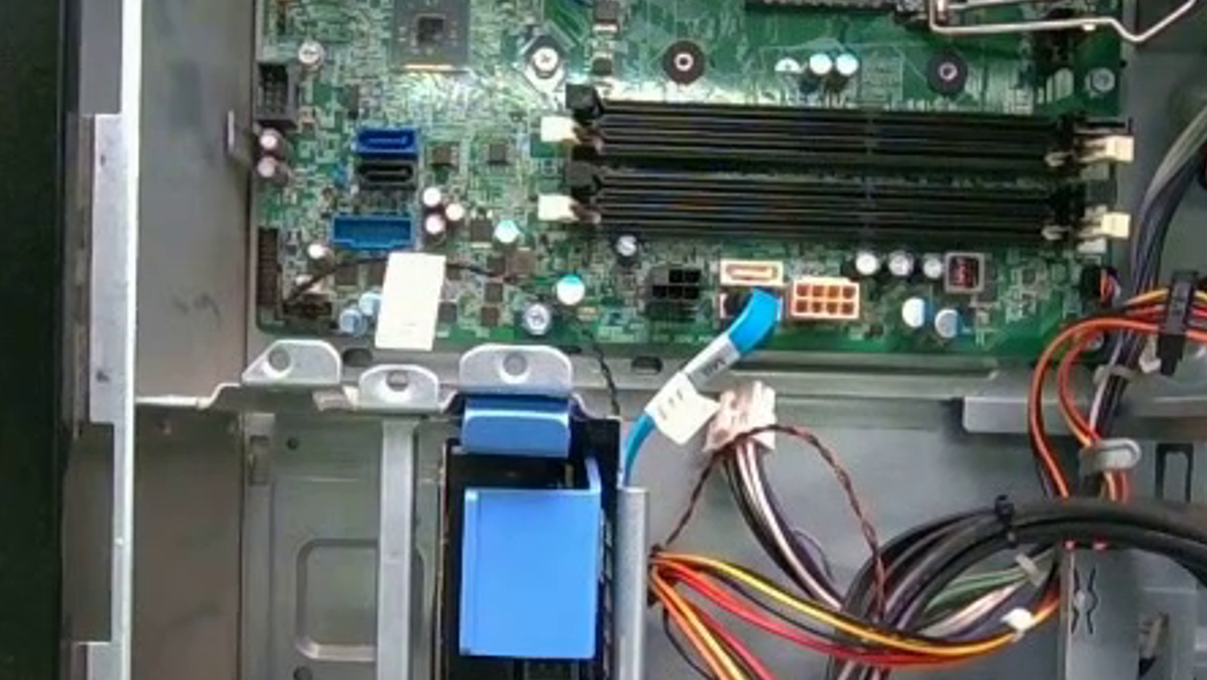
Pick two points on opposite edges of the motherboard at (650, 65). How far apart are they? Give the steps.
True size ≈ 24.3 cm
Opposite edges: (260, 59), (1119, 73)
Apparent size = √((1119 − 260)² + (73 − 59)²) = 859 px
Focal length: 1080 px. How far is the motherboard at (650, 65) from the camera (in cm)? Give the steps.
Depth = focal length × true size ÷ apparent size = 1080 × 24.3 ÷ 859 = 30.6 cm
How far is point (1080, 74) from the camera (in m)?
0.303
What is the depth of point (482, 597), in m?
0.167
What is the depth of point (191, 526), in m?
0.265
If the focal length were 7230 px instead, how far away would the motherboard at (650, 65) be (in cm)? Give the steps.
Depth = focal length × true size ÷ apparent size = 7230 × 24.3 ÷ 859 = 204.5 cm
